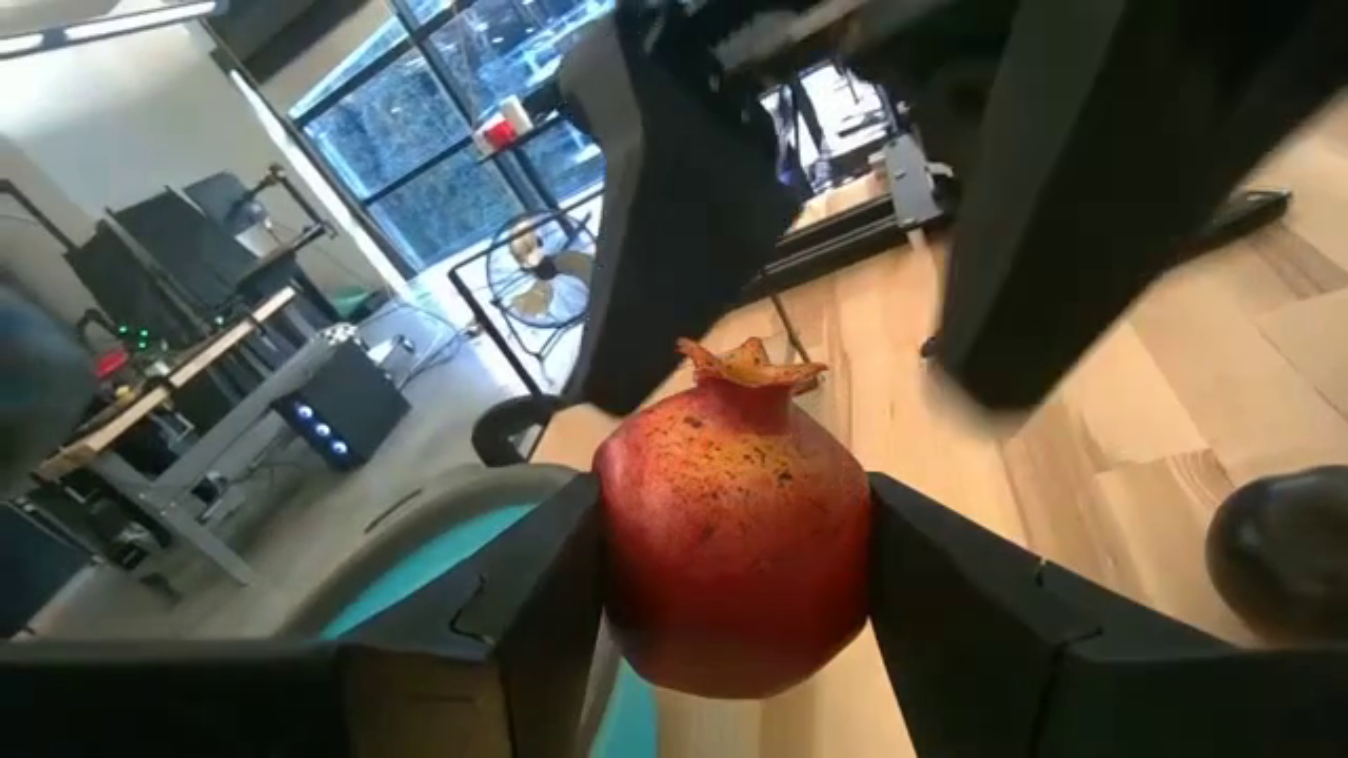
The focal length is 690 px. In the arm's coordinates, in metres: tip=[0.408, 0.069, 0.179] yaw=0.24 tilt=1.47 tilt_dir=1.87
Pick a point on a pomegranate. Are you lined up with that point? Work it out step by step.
Pomegranate: at (731, 485)
Where the gripper would land if lowered vertically: (741, 505)
Offset right in the image ≈ 0.004 m
Offset up in the image ≈ -0.014 m, ignoring height (the point only appears above the landing spot because of the viewpoint)
Image right, in the arm's axes = (cos(yaw), sin(yaw)) = (cos(0.24), sin(0.24)) = (0.971, 0.238)
Image up, in the arm's axes = (-sin(yaw), cos(yaw)) = (-0.238, 0.971)
Move = offset right × image right + offset up × image up = 0.004 × (0.971, 0.238) + (-0.014) × (-0.238, 0.971) = (0.007, -0.013) m
Target = tip + move = (0.408, 0.069) + (0.007, -0.013) = (0.415, 0.056) m
Length of the move = √(0.007² + (-0.013)²) = 0.015 m
Lined up (within 0.02 m)? 0.015 < 0.02, so yes
